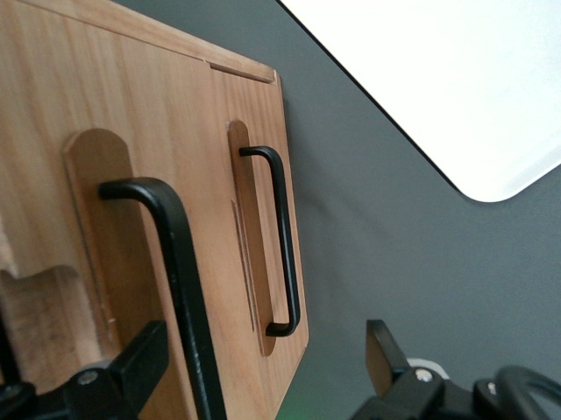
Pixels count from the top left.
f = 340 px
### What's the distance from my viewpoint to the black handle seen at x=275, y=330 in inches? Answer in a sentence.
Along the camera's viewing axis, the black handle seen at x=275, y=330 is 11.8 inches out.

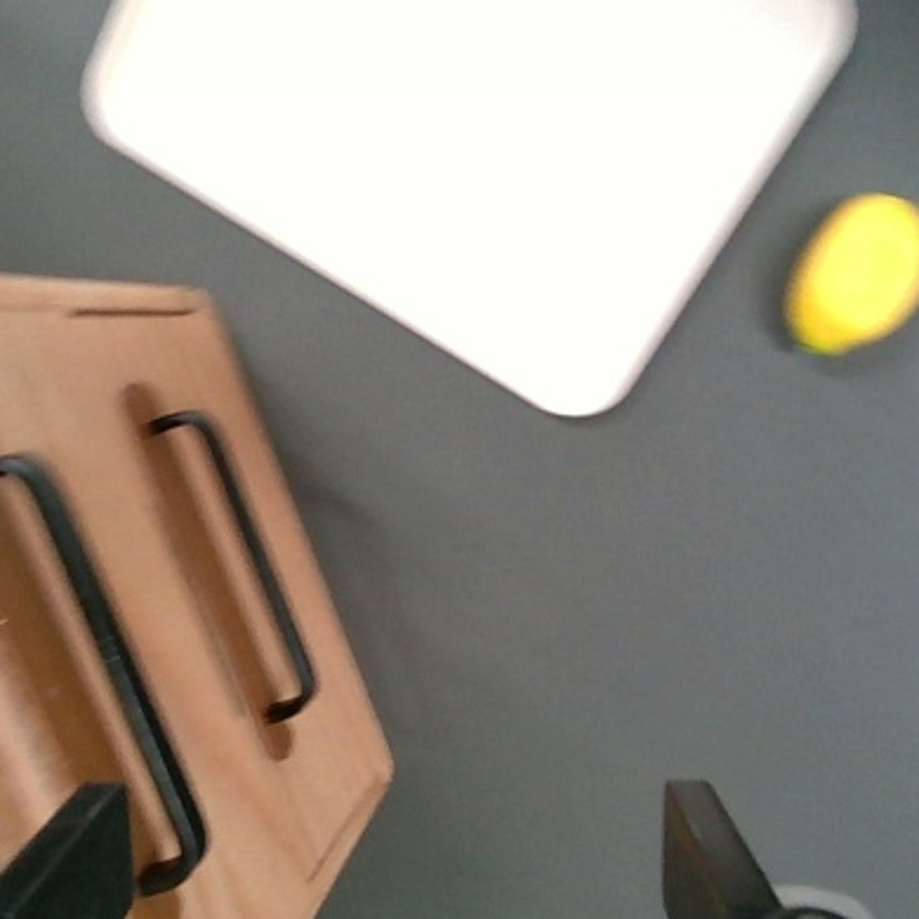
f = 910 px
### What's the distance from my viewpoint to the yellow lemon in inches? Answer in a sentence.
Along the camera's viewing axis, the yellow lemon is 17.8 inches out.

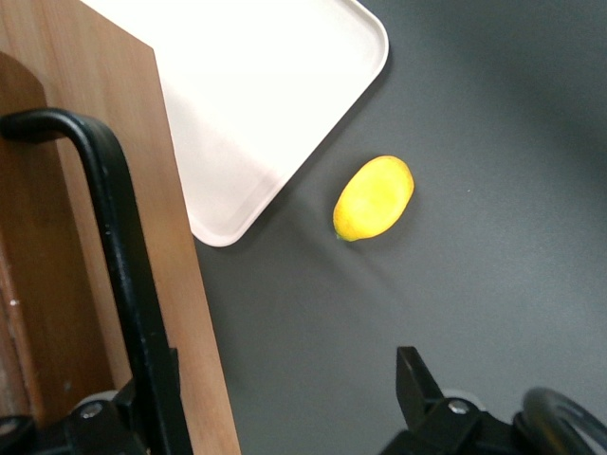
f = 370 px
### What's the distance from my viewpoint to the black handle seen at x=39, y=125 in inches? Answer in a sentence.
Along the camera's viewing axis, the black handle seen at x=39, y=125 is 4.4 inches out.

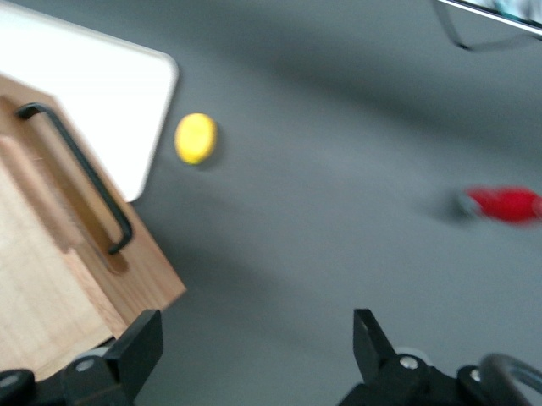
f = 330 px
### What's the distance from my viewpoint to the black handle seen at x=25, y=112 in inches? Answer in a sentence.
Along the camera's viewing axis, the black handle seen at x=25, y=112 is 12.3 inches out.

